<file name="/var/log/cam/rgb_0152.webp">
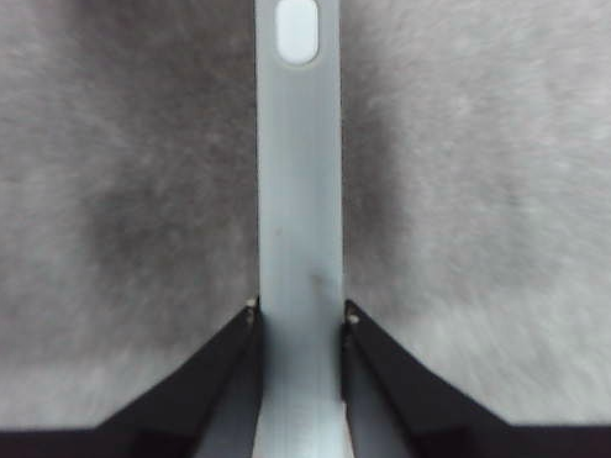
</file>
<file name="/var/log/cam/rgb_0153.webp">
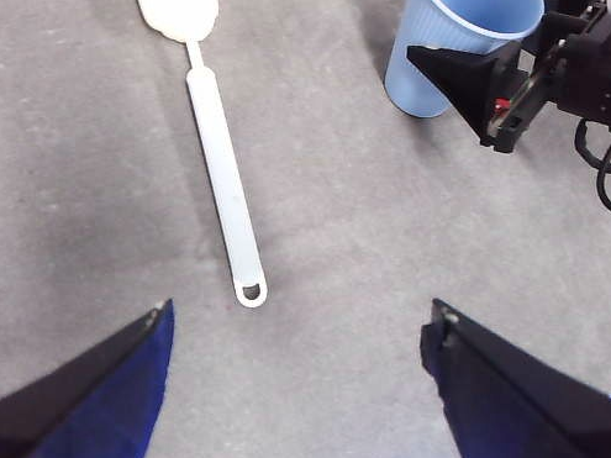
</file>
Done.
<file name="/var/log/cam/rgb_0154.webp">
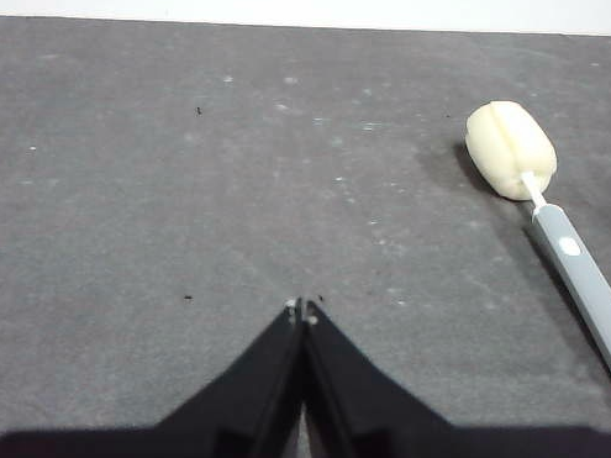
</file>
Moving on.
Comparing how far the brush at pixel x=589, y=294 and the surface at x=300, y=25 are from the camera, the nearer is the brush at pixel x=589, y=294.
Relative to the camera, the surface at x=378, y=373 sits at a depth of four inches.
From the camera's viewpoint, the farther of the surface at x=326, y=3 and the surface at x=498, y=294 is the surface at x=326, y=3.
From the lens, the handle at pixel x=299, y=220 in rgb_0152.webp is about five inches away.
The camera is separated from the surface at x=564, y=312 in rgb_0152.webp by eight inches.
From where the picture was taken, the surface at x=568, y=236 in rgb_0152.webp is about eight inches away.
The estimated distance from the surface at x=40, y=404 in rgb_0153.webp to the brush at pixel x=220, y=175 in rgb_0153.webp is eleven inches.
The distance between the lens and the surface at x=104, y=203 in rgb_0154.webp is fifteen inches.
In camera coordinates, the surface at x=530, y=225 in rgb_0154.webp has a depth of fifteen inches.
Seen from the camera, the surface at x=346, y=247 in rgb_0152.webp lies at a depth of seven inches.
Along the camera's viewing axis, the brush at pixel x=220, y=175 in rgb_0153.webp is fourteen inches out.
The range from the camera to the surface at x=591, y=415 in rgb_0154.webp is ten inches.
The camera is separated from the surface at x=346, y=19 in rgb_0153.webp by eighteen inches.
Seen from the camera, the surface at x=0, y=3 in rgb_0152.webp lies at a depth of seven inches.
